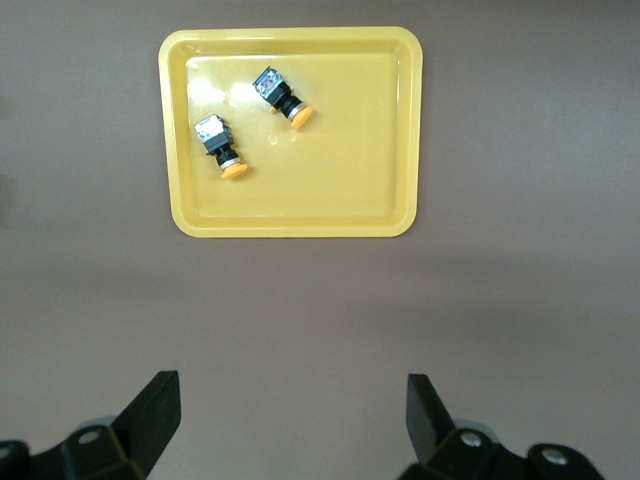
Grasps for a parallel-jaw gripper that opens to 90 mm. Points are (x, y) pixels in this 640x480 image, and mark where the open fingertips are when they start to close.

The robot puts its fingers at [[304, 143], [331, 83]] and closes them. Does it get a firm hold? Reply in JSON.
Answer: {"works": false, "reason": "slips"}

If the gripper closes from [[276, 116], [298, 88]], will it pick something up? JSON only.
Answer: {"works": true}

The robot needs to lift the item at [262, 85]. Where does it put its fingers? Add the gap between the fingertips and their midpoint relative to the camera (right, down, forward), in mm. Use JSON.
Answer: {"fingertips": [[270, 115], [298, 85]], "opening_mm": 53, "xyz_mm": [-51, -188, 514]}

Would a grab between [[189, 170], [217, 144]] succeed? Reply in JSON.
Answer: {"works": false, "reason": "finger_hits_object"}

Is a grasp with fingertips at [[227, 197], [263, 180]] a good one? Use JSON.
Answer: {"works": false, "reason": "misses"}

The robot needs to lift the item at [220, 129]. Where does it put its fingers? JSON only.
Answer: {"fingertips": [[205, 159], [241, 138]]}

